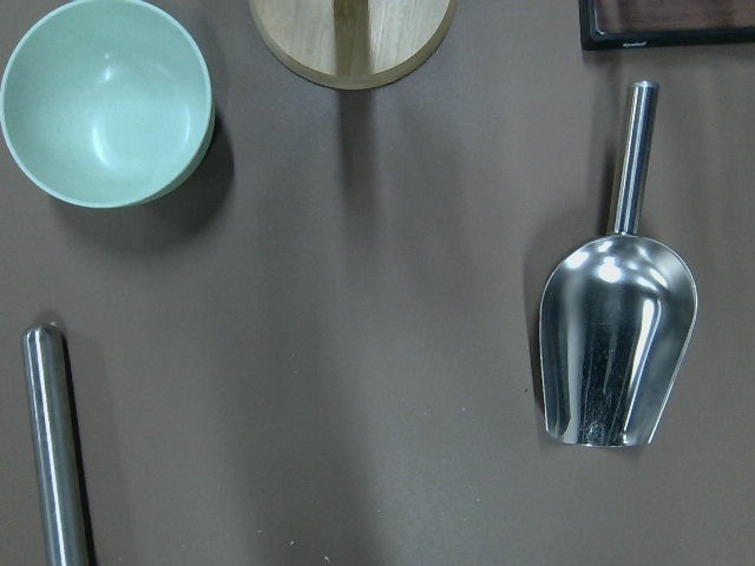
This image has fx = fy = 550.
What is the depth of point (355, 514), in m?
0.380
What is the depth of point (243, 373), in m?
0.385
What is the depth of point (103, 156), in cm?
38.3
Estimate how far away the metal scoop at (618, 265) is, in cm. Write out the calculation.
Actual size ~ 7.9 cm
Endpoints: (574, 251), (696, 291)
Size in the image = sqrt((696 - 574)**2 + (291 - 251)**2) = 128 px
Distance = focal length * actual size / size in the image = 550 * 7.9 / 128 = 33.9 cm
